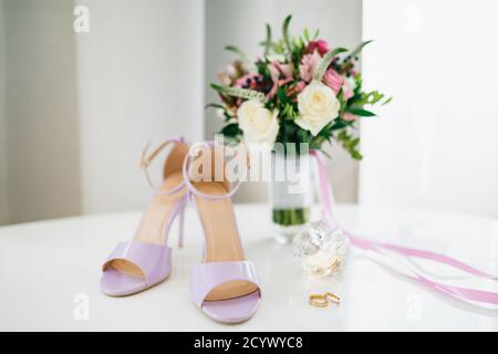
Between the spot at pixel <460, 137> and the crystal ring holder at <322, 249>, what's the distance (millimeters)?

390 mm.

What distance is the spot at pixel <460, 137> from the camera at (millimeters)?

1037 mm.

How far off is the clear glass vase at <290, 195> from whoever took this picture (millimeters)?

967 mm.

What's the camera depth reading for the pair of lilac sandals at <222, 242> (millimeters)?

858 mm.

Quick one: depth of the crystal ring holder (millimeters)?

827 mm.

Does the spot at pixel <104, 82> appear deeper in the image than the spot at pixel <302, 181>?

Yes.

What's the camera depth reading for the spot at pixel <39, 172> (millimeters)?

1155 mm.

